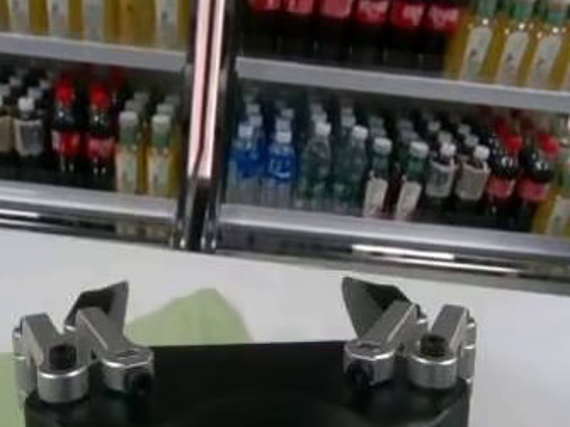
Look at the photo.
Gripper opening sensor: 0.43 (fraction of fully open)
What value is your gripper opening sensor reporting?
It reports a gripper opening of 0.43 of fully open.

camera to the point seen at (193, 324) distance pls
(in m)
0.34 m

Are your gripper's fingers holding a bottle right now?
No, they're empty.

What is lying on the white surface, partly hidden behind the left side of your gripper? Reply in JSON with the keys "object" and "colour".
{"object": "flat piece of material, possibly cloth", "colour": "pale green"}

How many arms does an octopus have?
Eight

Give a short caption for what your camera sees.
Robot gripper facing shelves of bottled drinks

